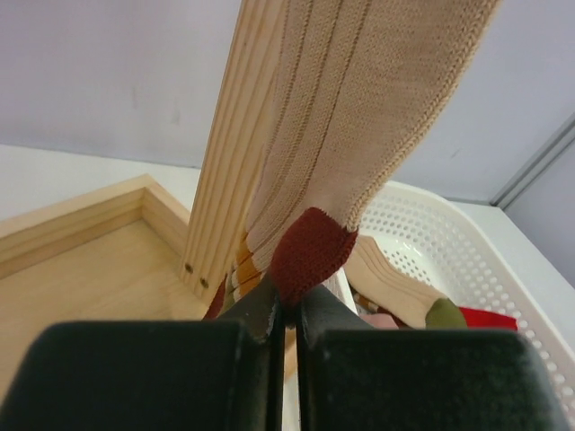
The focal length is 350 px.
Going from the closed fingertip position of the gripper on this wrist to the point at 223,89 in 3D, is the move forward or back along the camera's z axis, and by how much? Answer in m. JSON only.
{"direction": "forward", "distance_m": 0.067}

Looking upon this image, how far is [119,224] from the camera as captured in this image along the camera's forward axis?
13.76 inches

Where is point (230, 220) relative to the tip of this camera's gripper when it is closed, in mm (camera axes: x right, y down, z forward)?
(-44, -16, 114)

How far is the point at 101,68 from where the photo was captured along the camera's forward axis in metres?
0.38

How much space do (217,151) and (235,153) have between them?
17 mm

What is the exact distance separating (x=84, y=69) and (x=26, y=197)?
0.487 ft

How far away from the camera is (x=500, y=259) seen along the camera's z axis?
418mm

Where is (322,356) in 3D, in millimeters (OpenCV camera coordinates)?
(3, 14, 34)

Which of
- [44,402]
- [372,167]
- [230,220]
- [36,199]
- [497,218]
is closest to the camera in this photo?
[44,402]

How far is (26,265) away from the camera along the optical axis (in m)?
0.29

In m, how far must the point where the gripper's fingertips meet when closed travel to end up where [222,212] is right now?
0.13

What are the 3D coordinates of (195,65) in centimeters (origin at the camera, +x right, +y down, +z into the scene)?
(-11.2, -17.7, 40.5)

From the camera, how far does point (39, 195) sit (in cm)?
35.8

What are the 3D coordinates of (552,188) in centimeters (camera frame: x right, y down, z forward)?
(51.9, -5.9, 69.4)

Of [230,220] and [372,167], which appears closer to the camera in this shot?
[372,167]

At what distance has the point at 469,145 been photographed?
2.068 ft

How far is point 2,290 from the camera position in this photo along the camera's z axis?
27.4cm

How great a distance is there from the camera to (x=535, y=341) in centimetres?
36.2

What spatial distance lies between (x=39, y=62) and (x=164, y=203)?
203mm

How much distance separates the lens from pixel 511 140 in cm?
65.1

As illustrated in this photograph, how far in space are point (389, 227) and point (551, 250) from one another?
42.7 centimetres

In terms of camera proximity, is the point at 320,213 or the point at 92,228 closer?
the point at 320,213

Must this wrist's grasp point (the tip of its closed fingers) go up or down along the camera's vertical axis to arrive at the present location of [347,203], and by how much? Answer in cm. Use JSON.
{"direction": "up", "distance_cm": 2.2}

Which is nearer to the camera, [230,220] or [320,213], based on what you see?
[320,213]

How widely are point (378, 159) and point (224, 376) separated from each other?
0.07m

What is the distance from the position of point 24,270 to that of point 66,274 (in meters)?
0.03

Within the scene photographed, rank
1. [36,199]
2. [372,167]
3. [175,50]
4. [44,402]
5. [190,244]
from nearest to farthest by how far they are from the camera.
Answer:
[44,402]
[372,167]
[190,244]
[36,199]
[175,50]
